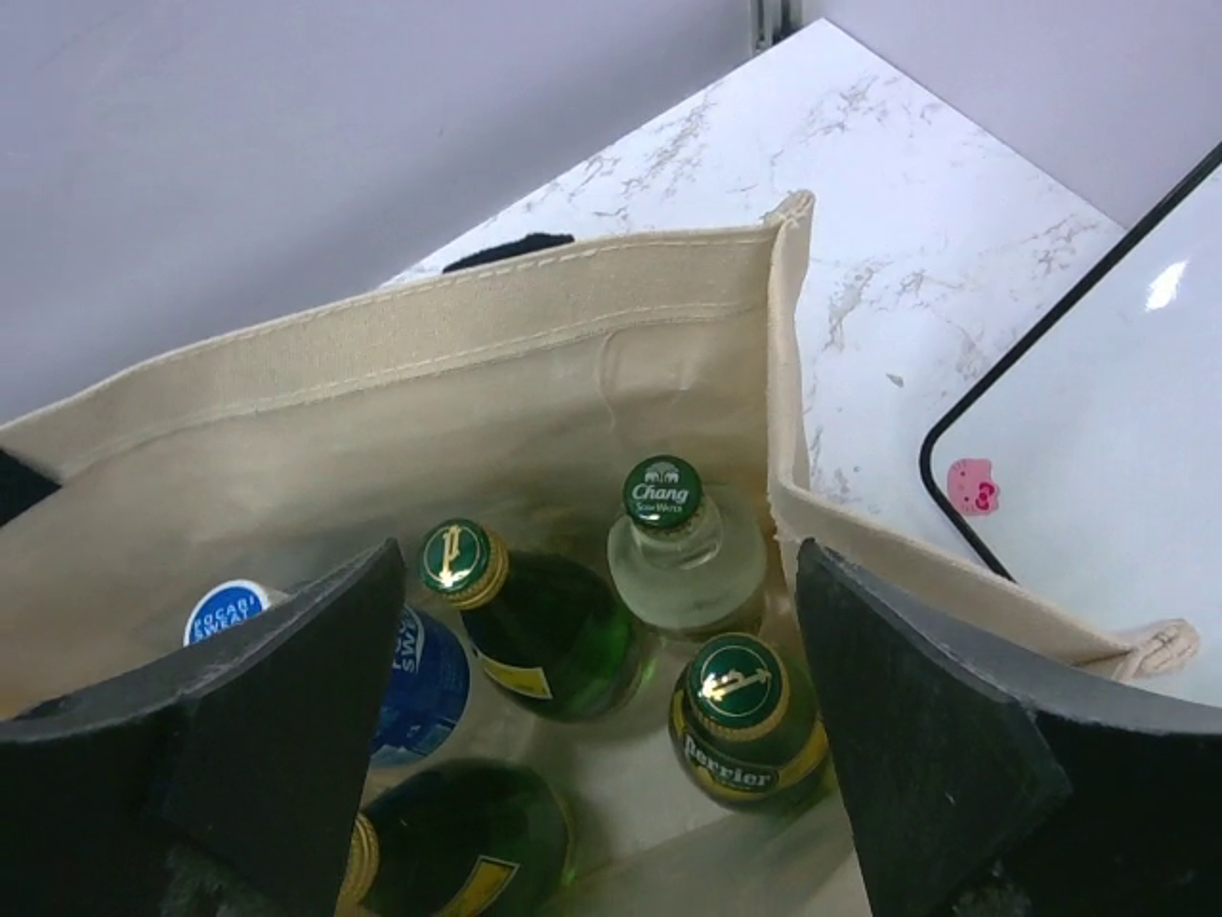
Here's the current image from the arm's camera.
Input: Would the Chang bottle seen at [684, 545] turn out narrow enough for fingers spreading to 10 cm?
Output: yep
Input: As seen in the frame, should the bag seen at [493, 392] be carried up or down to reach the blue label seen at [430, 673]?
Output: down
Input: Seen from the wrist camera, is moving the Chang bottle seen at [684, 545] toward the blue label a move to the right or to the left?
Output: left
